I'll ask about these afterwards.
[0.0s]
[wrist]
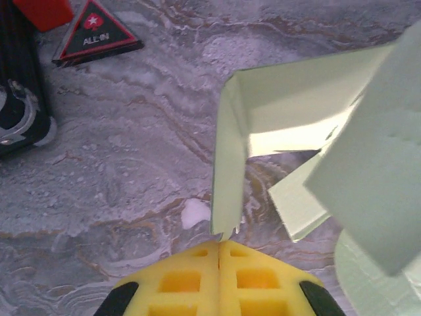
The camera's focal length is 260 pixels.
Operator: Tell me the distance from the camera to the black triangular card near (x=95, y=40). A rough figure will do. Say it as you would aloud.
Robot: One hundred ninety-four millimetres
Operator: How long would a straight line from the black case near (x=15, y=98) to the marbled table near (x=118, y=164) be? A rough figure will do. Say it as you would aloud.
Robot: Sixty-seven millimetres
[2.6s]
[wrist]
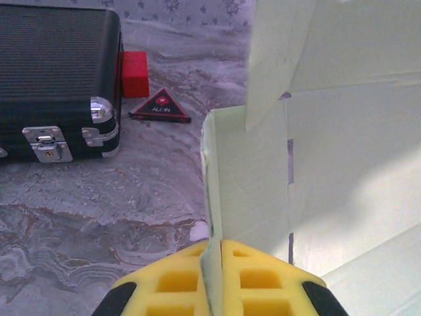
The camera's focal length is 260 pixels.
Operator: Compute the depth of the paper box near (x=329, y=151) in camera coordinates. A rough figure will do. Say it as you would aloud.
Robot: One hundred thirty-three millimetres
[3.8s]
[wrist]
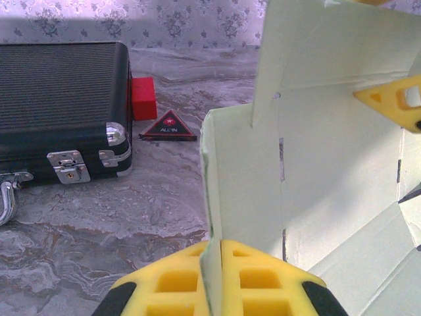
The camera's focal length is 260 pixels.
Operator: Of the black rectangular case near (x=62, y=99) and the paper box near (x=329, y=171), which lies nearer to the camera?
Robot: The paper box
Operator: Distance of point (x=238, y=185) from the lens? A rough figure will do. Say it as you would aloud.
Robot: Ninety-nine millimetres
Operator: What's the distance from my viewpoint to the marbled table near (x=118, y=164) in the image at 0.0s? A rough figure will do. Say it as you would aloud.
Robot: One hundred seventy-five millimetres
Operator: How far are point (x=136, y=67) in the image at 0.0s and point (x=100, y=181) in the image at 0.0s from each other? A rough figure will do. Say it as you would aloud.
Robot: Eighty-nine millimetres
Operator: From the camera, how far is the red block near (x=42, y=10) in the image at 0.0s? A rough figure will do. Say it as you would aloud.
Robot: One hundred ninety-three millimetres
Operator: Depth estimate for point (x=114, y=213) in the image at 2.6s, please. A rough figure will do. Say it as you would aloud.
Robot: Two hundred fourteen millimetres
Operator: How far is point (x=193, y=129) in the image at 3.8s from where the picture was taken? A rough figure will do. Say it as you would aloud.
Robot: Three hundred thirty-six millimetres
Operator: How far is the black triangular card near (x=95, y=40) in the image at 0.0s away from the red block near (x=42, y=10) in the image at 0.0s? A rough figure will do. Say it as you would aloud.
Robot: Forty-five millimetres
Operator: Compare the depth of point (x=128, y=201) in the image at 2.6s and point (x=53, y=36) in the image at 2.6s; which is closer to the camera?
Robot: Point (x=128, y=201) in the image at 2.6s
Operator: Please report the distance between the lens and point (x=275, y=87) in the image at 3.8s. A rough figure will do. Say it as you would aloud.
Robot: One hundred three millimetres
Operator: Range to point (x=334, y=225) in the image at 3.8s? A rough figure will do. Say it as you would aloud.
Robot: One hundred sixty-five millimetres
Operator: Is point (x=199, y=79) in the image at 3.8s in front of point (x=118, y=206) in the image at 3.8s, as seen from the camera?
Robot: No
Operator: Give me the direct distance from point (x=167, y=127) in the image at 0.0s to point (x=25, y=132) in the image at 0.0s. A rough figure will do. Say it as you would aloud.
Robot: Eighty-five millimetres
